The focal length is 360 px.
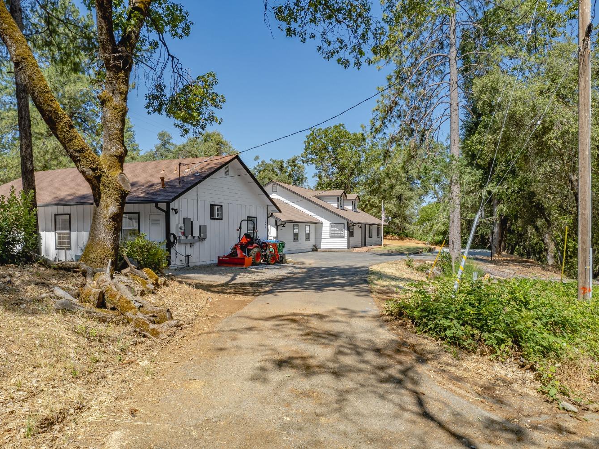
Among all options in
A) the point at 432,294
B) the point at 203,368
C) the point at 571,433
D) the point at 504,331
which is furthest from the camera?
the point at 432,294

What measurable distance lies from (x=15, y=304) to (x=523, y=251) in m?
46.5

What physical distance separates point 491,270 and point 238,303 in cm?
1506

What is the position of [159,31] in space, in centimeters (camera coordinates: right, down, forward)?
(-418, -577, 1071)

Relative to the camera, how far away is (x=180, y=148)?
6390 cm

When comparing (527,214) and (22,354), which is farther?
(527,214)

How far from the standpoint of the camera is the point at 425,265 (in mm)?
17180

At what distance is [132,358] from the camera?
4.75 metres

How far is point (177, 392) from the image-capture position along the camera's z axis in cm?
395

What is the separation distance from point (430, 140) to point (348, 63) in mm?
6020

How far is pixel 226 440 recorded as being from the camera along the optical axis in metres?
3.05

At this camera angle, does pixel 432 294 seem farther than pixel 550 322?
Yes

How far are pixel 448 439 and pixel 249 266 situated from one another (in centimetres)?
1358

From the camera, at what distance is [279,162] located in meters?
55.6

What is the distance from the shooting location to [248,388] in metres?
4.06

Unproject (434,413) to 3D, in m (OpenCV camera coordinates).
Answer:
(1.41, 1.98, 3.75)

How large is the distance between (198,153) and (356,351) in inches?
2178

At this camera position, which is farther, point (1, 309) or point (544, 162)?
point (544, 162)

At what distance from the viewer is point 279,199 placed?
33.0 m

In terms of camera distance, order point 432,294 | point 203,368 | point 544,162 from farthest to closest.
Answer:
point 544,162, point 432,294, point 203,368

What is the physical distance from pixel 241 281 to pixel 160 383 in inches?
317

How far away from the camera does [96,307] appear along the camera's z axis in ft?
19.7

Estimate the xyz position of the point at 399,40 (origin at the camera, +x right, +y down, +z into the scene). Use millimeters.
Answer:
(3957, -7272, 14169)
